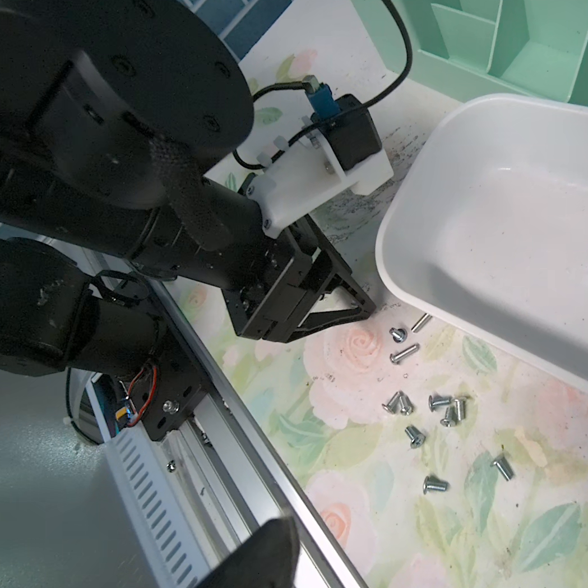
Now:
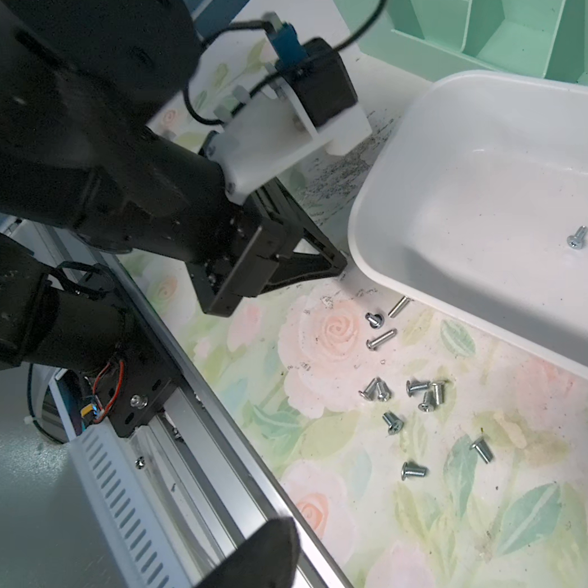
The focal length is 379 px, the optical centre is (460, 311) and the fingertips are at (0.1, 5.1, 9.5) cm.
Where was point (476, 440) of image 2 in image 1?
[497, 457]
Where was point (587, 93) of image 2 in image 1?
out of view
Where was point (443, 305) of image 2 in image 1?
[464, 324]
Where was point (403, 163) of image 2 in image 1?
[428, 184]
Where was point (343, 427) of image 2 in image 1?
[366, 439]
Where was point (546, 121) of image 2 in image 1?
[570, 144]
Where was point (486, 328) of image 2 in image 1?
[506, 348]
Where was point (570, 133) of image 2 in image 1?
out of view
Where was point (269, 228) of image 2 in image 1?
[299, 259]
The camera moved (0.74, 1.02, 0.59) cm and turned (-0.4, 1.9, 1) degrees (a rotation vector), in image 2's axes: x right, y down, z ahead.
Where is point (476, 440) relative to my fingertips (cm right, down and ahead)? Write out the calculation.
Same point in image 1: (497, 457)
Lens distortion: small, but non-square pixels can throw off triangulation
Depth ≈ 26.0 cm
Right of the camera ≈ 1.1 cm
Down from the camera ≈ 8.2 cm
Offset = (right, down, depth) - fingertips = (1.1, 8.2, 26.0) - (0.1, 5.1, 9.5) = (1.0, 3.1, 16.5) cm
Would closing now pinch that exact spot? no
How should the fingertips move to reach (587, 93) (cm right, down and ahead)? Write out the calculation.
Same point in image 1: out of view, so can't triangulate
Depth ≈ 24.5 cm
Right of the camera ≈ 8.2 cm
Down from the camera ≈ -13.2 cm
Offset = (right, down, depth) - fingertips = (8.2, -13.2, 24.5) - (0.1, 5.1, 9.5) = (8.1, -18.3, 15.0) cm
Would closing now pinch that exact spot? no
